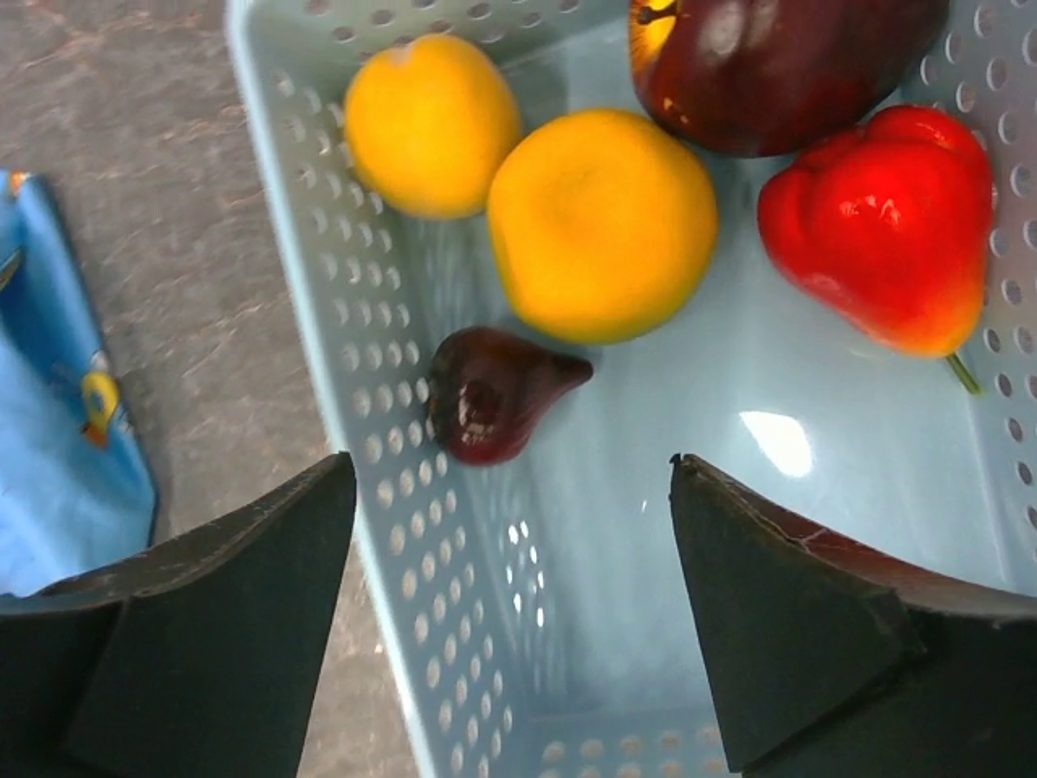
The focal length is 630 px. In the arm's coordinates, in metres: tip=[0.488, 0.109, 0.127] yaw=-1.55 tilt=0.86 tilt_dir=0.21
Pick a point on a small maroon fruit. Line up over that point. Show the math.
Small maroon fruit: at (495, 389)
Going straight down, the gripper lands at: (569, 420)
Error right in the image: about -0.020 m
Error up in the image: about 0.014 m
Image right, in the arm's axes = (cos(yaw), sin(yaw)) = (cos(-1.55), sin(-1.55)) = (0.021, -1.000)
Image up, in the arm's axes = (-sin(yaw), cos(yaw)) = (1.000, 0.021)
Move = error right * image right + error up * image up = -0.020 * (0.021, -1.000) + 0.014 * (1.000, 0.021) = (0.014, 0.020) m
New position = tip + move = (0.488, 0.109) + (0.014, 0.020) = (0.502, 0.129) m
Distance to move = sqrt(0.014^2 + 0.020^2) = 0.024 m
Lined up before moving (within 0.02 m)? 0.024 >= 0.02, so no
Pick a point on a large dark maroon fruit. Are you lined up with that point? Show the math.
Large dark maroon fruit: at (778, 65)
Going straight down, the gripper lands at: (569, 420)
Error right in the image: about 0.065 m
Error up in the image: about 0.104 m
Image right, in the arm's axes = (cos(yaw), sin(yaw)) = (cos(-1.55), sin(-1.55)) = (0.021, -1.000)
Image up, in the arm's axes = (-sin(yaw), cos(yaw)) = (1.000, 0.021)
Move = error right * image right + error up * image up = 0.065 * (0.021, -1.000) + 0.104 * (1.000, 0.021) = (0.105, -0.063) m
New position = tip + move = (0.488, 0.109) + (0.105, -0.063) = (0.593, 0.046) m
Distance to move = sqrt(0.105^2 + (-0.063)^2) = 0.122 m
Lined up (within 0.02 m)? 0.122 >= 0.02, so no
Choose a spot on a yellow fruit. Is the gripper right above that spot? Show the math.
Yellow fruit: at (430, 122)
Going straight down, the gripper lands at: (569, 420)
Error right in the image: about -0.037 m
Error up in the image: about 0.100 m
Image right, in the arm's axes = (cos(yaw), sin(yaw)) = (cos(-1.55), sin(-1.55)) = (0.021, -1.000)
Image up, in the arm's axes = (-sin(yaw), cos(yaw)) = (1.000, 0.021)
Move = error right * image right + error up * image up = -0.037 * (0.021, -1.000) + 0.100 * (1.000, 0.021) = (0.099, 0.039) m
New position = tip + move = (0.488, 0.109) + (0.099, 0.039) = (0.587, 0.148) m
Distance to move = sqrt(0.099^2 + 0.039^2) = 0.106 m
Lined up (within 0.02 m)? 0.106 >= 0.02, so no
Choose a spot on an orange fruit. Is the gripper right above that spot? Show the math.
Orange fruit: at (600, 219)
Going straight down, the gripper lands at: (569, 420)
Error right in the image: about 0.017 m
Error up in the image: about 0.066 m
Image right, in the arm's axes = (cos(yaw), sin(yaw)) = (cos(-1.55), sin(-1.55)) = (0.021, -1.000)
Image up, in the arm's axes = (-sin(yaw), cos(yaw)) = (1.000, 0.021)
Move = error right * image right + error up * image up = 0.017 * (0.021, -1.000) + 0.066 * (1.000, 0.021) = (0.066, -0.016) m
New position = tip + move = (0.488, 0.109) + (0.066, -0.016) = (0.554, 0.093) m
Distance to move = sqrt(0.066^2 + (-0.016)^2) = 0.068 m
Lined up (within 0.02 m)? 0.068 >= 0.02, so no
